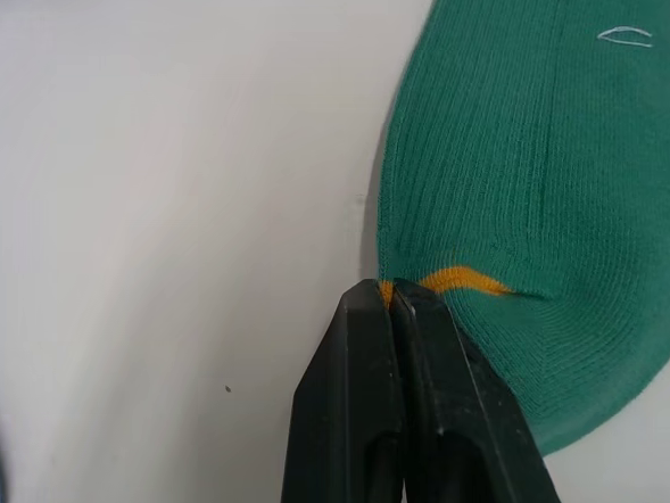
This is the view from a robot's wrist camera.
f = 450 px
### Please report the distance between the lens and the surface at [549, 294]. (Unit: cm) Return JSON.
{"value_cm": 10.1}

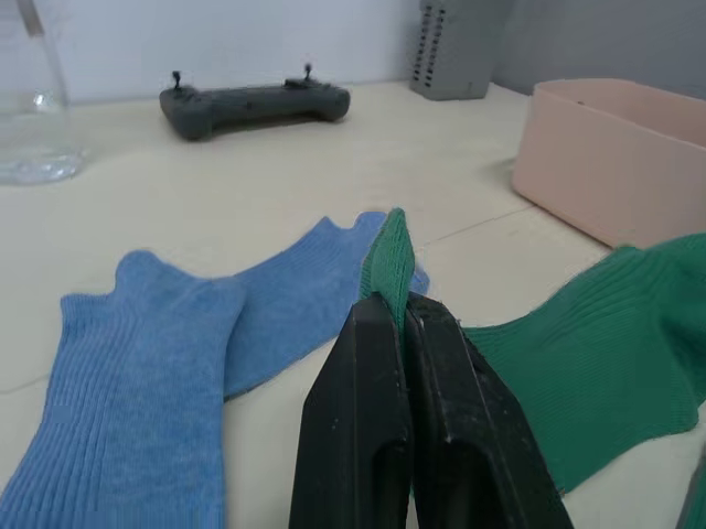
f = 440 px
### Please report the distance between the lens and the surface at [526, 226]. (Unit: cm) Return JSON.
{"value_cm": 37.8}

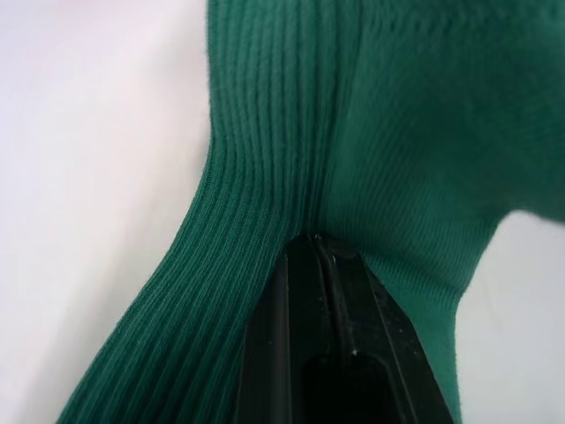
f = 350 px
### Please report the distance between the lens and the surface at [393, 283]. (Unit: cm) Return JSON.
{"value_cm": 8.8}

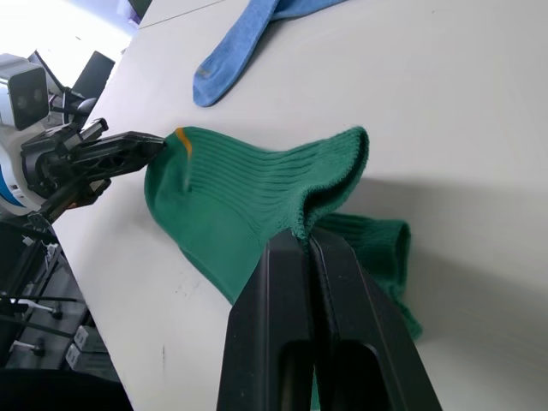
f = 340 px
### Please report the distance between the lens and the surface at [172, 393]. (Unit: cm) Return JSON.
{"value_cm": 22.7}

